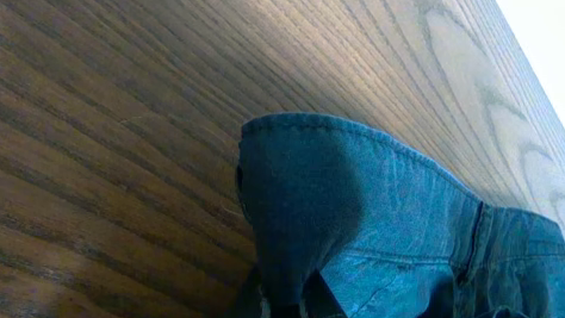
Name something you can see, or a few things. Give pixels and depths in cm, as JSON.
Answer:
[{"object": "hem", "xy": [378, 228], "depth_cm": 21.3}]

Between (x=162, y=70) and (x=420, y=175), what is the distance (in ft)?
0.56

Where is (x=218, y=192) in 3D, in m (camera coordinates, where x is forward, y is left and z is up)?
(0.152, 0.025, -0.013)

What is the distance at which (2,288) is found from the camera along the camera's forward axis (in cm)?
10.7

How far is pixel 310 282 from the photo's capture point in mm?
82

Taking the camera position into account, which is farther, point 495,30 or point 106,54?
point 495,30

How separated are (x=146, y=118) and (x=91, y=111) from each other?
0.02 metres

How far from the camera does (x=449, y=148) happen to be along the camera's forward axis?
0.28 metres

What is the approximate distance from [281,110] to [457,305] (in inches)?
7.74

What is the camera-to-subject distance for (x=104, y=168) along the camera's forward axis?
0.12 meters

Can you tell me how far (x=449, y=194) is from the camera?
269mm

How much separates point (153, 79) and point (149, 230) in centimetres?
5.3

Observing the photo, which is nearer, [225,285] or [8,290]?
[8,290]

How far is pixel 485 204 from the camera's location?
1.010 ft

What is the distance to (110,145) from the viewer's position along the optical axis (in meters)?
0.13

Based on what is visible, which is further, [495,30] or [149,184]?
[495,30]

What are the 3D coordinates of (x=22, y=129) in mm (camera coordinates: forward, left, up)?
(110, 75, 9)

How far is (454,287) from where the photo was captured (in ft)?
0.88
